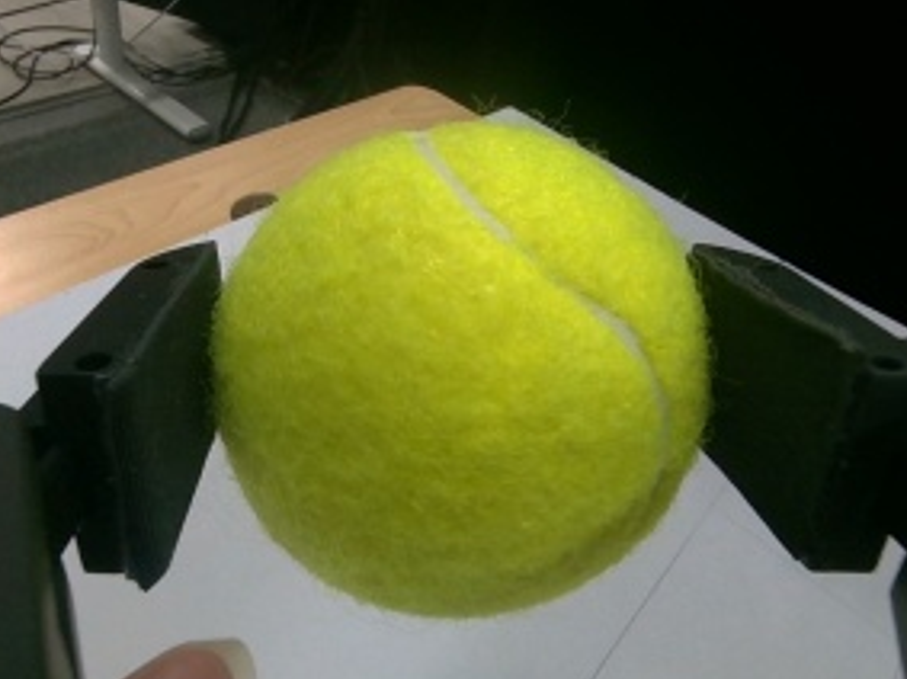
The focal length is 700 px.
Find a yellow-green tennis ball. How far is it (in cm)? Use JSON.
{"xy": [459, 357], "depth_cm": 6.3}
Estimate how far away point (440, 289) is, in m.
0.064
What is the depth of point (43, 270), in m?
0.394
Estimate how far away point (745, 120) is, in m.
1.000
